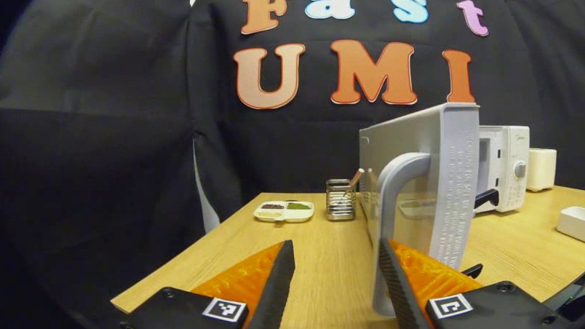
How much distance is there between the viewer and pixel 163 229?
2.750 ft

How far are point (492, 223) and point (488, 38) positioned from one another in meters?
1.191

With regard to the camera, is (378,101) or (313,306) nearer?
(313,306)

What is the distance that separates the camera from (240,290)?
91 millimetres

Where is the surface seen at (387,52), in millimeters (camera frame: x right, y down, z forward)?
(422, -583, 883)

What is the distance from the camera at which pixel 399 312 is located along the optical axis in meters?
0.077

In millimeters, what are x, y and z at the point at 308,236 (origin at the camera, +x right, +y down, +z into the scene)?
(34, 194, 529)

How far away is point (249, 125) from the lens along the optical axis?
1.057 m

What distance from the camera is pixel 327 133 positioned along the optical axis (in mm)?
1001

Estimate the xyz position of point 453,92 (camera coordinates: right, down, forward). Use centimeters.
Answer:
(75.7, -37.5, 85.9)

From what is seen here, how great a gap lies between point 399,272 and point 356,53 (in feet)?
3.449

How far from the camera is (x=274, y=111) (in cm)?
101.9

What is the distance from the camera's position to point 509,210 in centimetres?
42.9

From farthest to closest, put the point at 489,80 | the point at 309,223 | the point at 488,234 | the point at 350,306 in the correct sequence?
the point at 489,80 → the point at 309,223 → the point at 488,234 → the point at 350,306

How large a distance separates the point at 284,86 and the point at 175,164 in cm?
62.9

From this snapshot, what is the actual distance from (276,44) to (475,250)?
1144 mm

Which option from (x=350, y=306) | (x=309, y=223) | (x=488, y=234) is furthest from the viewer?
(x=309, y=223)

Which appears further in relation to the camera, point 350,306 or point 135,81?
point 135,81

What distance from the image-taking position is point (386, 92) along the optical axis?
0.920 m

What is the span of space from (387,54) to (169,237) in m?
1.341

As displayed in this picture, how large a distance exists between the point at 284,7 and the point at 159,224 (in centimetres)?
128.2

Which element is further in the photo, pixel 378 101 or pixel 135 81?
pixel 378 101

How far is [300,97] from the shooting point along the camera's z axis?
3.231 ft
